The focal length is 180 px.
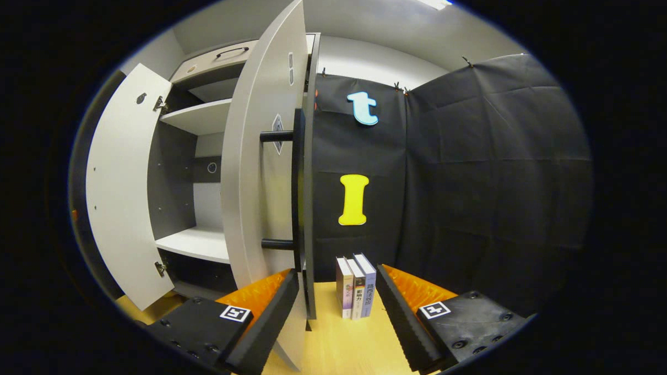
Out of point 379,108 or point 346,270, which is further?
point 379,108

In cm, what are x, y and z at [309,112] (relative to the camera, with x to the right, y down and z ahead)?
(-5.5, -19.4, 36.7)

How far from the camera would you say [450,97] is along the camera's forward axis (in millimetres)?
712

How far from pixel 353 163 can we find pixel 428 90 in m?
0.779

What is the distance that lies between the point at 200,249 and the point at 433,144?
1.177 m

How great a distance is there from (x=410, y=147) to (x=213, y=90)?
1.151 metres

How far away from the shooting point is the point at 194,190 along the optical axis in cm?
54.1

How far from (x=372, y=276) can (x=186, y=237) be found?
62.5cm

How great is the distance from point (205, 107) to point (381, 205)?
3.498 ft

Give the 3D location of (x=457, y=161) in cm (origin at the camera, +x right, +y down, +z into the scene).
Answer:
(62.4, -15.1, 72.3)

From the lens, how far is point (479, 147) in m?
0.588

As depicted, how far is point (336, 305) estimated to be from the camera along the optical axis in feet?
1.926

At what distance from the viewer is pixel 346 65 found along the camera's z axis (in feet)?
3.575

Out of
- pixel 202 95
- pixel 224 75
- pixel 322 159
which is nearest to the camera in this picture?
pixel 224 75

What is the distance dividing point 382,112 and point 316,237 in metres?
1.034

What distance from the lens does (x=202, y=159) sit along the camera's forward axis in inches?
21.38

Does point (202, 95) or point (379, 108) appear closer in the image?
point (202, 95)

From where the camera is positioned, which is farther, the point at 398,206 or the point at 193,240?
the point at 398,206

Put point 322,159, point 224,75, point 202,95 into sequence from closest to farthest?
point 224,75 → point 202,95 → point 322,159

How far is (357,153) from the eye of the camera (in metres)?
1.056

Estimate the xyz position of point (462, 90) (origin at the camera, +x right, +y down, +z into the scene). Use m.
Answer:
(0.701, -0.605, 0.617)

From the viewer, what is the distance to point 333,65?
106.7 centimetres

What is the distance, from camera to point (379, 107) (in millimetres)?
1076
